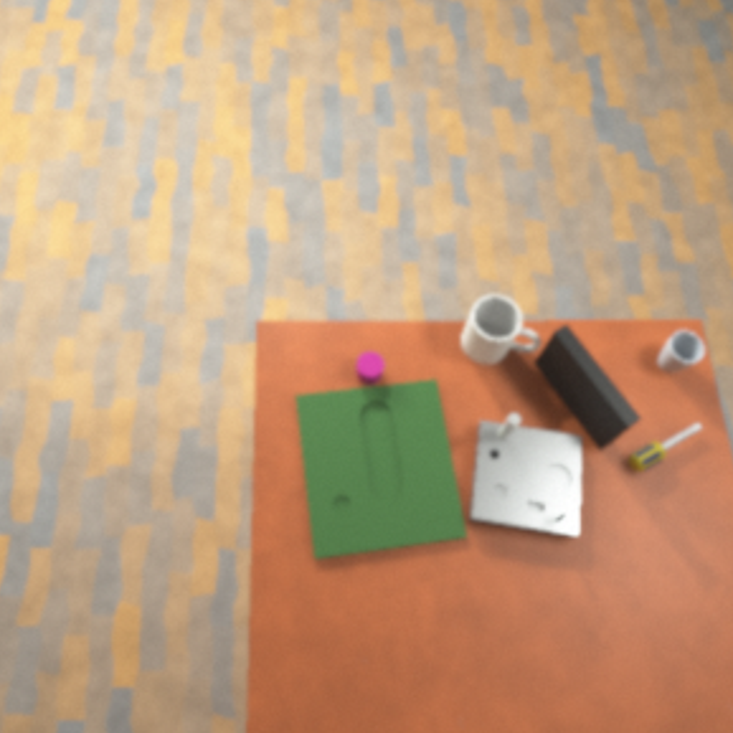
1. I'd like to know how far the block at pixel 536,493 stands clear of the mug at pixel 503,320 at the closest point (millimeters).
Roughly 92 mm
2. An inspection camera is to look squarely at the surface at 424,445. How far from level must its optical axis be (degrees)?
Roughly 90°
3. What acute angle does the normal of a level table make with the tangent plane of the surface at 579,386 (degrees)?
Roughly 1°
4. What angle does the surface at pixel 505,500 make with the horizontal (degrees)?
Roughly 4°
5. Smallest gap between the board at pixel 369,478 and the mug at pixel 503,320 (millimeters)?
Roughly 60 mm
